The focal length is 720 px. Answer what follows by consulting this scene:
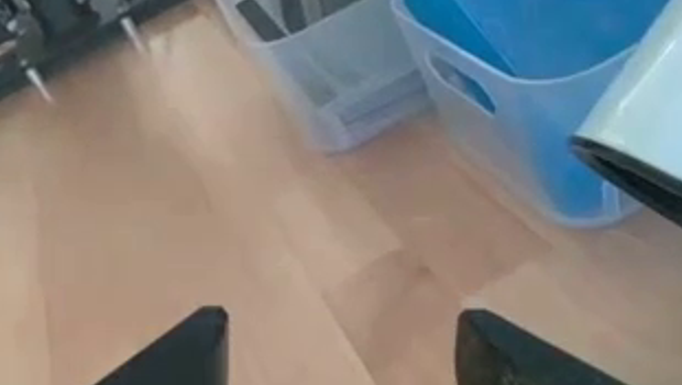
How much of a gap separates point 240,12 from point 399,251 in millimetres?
210

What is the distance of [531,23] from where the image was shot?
32.8cm

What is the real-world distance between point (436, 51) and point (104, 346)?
0.220 m

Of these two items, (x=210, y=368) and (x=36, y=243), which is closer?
(x=210, y=368)

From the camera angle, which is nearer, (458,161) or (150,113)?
(458,161)

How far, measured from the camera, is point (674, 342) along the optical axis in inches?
10.38

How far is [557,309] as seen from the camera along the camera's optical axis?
11.40 inches

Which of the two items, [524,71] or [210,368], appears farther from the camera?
[524,71]

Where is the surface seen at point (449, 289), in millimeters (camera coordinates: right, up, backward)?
(46, -42, -315)

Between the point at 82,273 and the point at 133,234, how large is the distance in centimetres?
3.9

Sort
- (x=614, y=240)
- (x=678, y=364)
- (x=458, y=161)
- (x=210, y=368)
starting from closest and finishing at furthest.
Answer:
(x=210, y=368)
(x=678, y=364)
(x=614, y=240)
(x=458, y=161)

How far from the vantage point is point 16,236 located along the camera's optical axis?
0.473 m

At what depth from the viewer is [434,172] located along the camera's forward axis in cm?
38.0

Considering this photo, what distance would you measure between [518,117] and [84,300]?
0.256m

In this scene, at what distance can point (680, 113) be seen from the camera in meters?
0.175

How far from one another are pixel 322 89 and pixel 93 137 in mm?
246

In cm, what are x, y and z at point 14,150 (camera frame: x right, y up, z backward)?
(-28.0, 3.6, -58.6)

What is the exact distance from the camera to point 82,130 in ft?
1.872

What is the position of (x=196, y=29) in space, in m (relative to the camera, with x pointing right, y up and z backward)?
(-0.134, 0.150, -0.655)

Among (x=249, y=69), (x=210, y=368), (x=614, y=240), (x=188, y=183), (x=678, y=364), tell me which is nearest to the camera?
(x=210, y=368)

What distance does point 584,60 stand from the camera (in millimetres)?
324

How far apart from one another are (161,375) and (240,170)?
370mm

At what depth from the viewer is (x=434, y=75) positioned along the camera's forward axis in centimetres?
35.3
